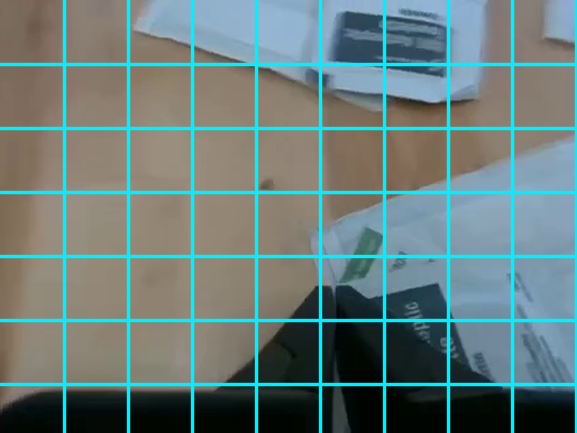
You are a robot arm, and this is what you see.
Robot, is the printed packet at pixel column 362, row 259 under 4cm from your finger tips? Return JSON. {"result": true}
